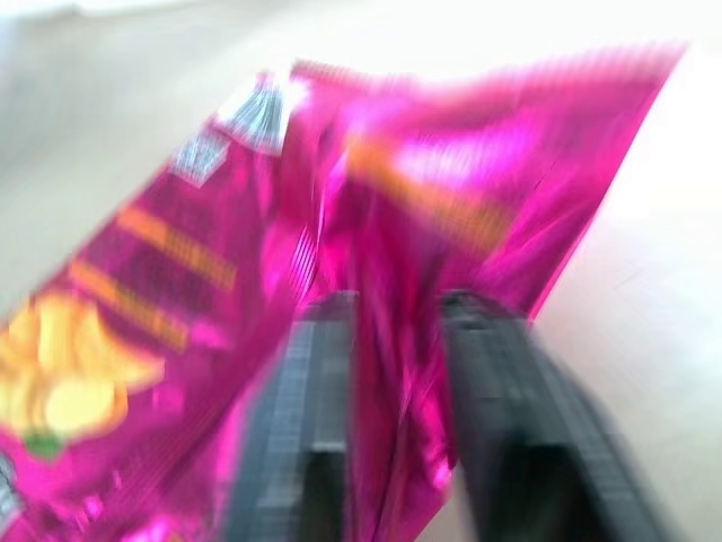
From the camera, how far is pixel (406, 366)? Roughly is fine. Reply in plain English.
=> Pixel (406, 366) has a depth from the camera of 10 cm.
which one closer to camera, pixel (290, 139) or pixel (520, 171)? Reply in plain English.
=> Comparing how far pixel (290, 139) and pixel (520, 171) are from the camera, the nearer is pixel (520, 171).
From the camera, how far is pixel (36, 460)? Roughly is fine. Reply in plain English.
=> In camera coordinates, pixel (36, 460) has a depth of 11 cm.
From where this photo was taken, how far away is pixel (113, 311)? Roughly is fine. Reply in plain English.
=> In camera coordinates, pixel (113, 311) has a depth of 13 cm.
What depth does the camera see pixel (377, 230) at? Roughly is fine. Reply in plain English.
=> Relative to the camera, pixel (377, 230) sits at a depth of 11 cm.
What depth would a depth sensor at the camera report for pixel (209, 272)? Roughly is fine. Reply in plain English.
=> The camera is separated from pixel (209, 272) by 13 cm.
